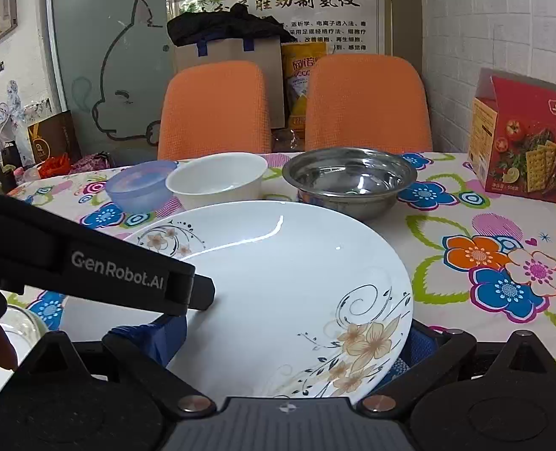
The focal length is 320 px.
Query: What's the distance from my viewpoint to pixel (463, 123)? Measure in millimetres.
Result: 843mm
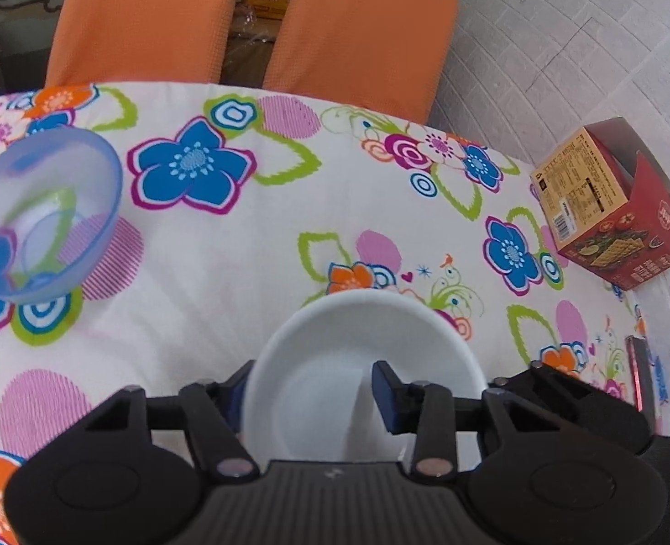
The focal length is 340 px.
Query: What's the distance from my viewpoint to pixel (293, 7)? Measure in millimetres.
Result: 502mm
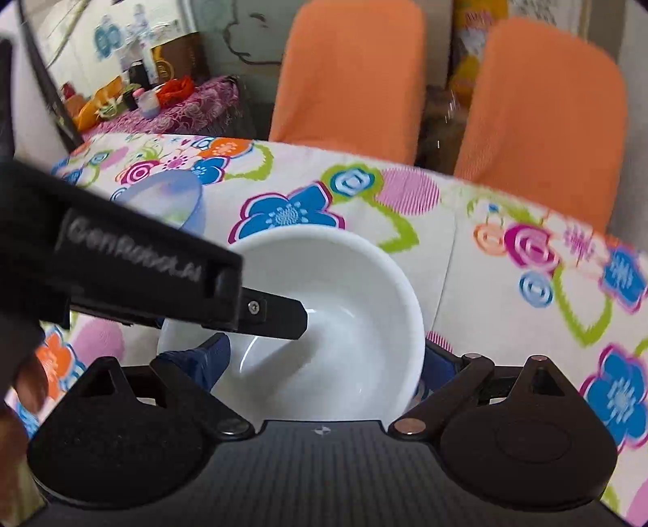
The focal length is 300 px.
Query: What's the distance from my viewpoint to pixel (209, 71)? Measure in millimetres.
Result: 1309mm
